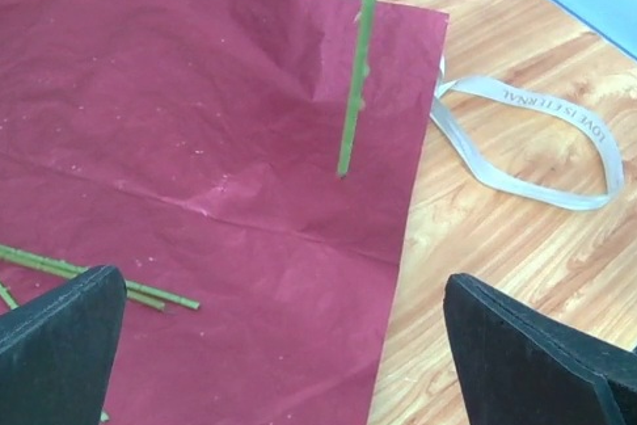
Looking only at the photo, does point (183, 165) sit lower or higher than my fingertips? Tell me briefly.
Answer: Point (183, 165) is higher in the photo.
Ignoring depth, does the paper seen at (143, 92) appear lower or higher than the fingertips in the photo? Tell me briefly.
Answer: The paper seen at (143, 92) is higher in the photo.
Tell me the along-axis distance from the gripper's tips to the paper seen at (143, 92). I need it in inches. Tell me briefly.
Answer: 13.2 inches along the approach axis.
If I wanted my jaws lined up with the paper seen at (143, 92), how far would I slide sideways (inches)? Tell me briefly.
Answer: For the paper seen at (143, 92): 5.3 inches left.
